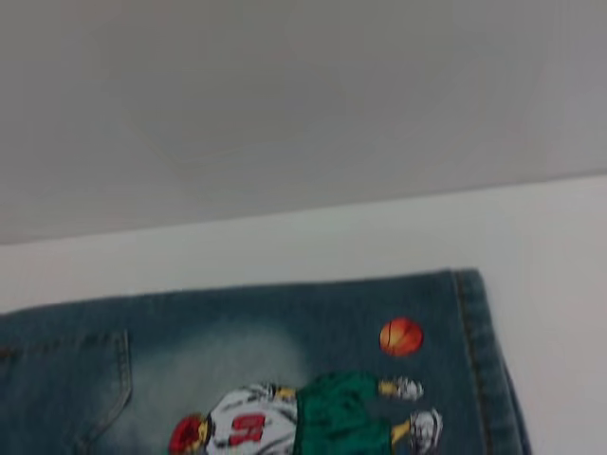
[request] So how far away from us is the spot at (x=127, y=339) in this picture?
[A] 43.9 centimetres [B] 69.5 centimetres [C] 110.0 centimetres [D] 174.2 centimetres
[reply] A
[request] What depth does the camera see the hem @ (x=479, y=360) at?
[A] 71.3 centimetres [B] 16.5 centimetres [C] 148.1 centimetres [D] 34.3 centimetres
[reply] D
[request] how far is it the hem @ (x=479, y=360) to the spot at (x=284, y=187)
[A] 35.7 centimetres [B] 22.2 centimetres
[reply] B
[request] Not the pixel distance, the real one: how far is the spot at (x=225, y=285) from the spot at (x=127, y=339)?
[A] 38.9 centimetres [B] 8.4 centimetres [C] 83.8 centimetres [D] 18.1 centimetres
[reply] B
